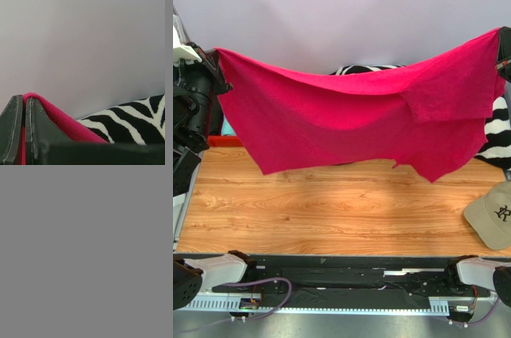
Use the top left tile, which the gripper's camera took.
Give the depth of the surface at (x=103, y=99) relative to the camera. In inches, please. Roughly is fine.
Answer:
about 31 inches
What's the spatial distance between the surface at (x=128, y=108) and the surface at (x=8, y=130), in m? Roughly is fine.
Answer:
about 0.67 metres
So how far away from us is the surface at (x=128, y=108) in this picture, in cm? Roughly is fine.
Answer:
about 74 centimetres
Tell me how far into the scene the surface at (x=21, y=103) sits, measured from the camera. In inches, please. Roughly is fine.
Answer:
about 5 inches
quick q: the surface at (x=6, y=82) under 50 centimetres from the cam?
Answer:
no
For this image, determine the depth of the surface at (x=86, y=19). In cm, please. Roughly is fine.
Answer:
about 63 centimetres
